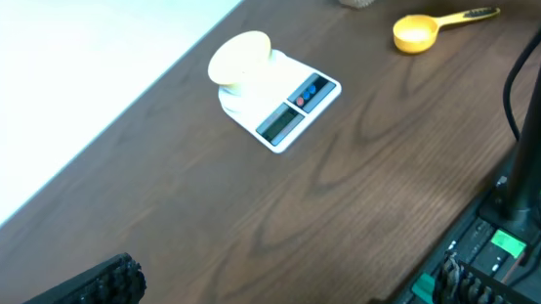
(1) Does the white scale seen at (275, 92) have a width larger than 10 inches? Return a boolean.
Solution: False
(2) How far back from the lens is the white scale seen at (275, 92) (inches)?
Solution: About 21.3 inches
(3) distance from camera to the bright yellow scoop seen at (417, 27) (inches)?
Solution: About 19.2 inches
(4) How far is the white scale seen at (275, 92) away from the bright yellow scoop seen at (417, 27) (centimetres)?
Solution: About 24.4 centimetres
